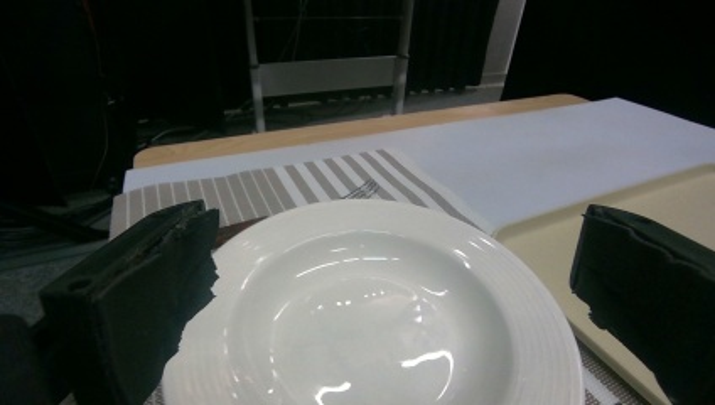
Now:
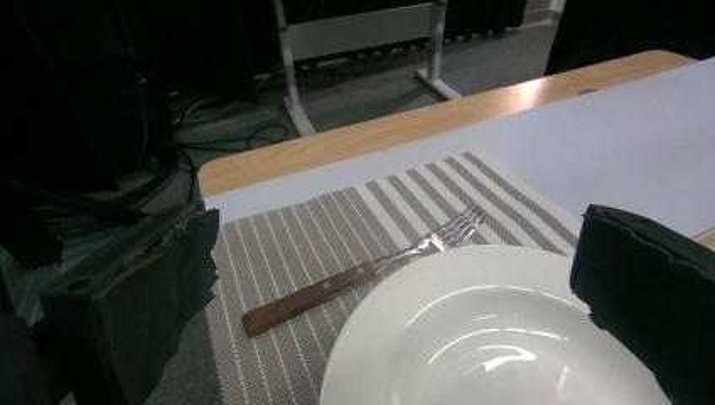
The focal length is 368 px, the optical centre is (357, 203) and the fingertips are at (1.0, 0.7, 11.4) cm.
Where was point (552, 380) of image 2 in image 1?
[408, 307]
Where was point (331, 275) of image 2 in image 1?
[232, 224]
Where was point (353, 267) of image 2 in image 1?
[252, 218]
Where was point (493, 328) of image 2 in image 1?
[363, 263]
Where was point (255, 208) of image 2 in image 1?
[178, 178]
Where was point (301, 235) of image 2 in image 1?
[214, 198]
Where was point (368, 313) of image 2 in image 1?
[246, 239]
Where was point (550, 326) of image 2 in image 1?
[414, 265]
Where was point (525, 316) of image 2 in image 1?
[393, 256]
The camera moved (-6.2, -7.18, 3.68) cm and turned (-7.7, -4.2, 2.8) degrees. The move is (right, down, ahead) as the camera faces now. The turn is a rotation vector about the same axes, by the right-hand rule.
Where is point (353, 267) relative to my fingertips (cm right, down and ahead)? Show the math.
In image 1: (252, 218)
Lens distortion: small
Without the rotation = (252, 218) rotated by (7.7, 4.2, -2.8) degrees = (280, 173)
Parallax in y = 173 - 267 = -94 px
Pixels from centre = 173 - 203 = -30 px
Depth = (focal length * move down - pixels from centre * move ahead) / parallax = (368 * (-7.18) - (-30) * 3.68) / (-94) = (-2642.24 - (-110.4)) / (-94) = -2531.84 / (-94) = 26.9 cm
Right of the camera = (x - centre x) * depth / focal length = (353 - 357) * 26.9 / 368 = -0.3 cm
Down from the camera = (y - centre y) * depth / focal length = (267 - 203) * 26.9 / 368 = 4.7 cm
Offset = (right, down, depth) - fingertips = (-0.3, 4.7, 26.9) - (1.0, 0.7, 11.4) = (-1.3, 4.0, 15.5) cm
Would closing now pinch that exact spot? no
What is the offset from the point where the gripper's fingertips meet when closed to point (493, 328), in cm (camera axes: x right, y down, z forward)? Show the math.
In image 1: (363, 263)
Lens distortion: small
Without the rotation = (363, 263) rotated by (7.7, 4.2, -2.8) degrees = (392, 212)
Parallax in y = 212 - 328 = -116 px
Pixels from centre = 212 - 203 = 9 px
Depth = (focal length * move down - pixels from centre * move ahead) / parallax = (368 * (-7.18) - 9 * 3.68) / (-116) = (-2642.24 - 33.12) / (-116) = -2675.36 / (-116) = 23.1 cm
Right of the camera = (x - centre x) * depth / focal length = (493 - 357) * 23.1 / 368 = 8.5 cm
Down from the camera = (y - centre y) * depth / focal length = (328 - 203) * 23.1 / 368 = 7.8 cm
Offset = (right, down, depth) - fingertips = (8.5, 7.8, 23.1) - (1.0, 0.7, 11.4) = (7.5, 7.1, 11.7) cm
Would closing now pinch that exact spot? no
